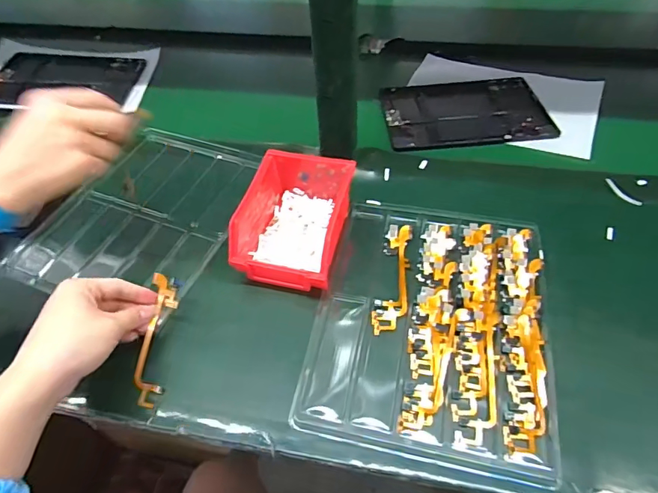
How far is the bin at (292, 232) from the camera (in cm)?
48.8
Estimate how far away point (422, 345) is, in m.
0.43
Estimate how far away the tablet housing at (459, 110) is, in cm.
67.0
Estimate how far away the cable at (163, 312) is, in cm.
42.9
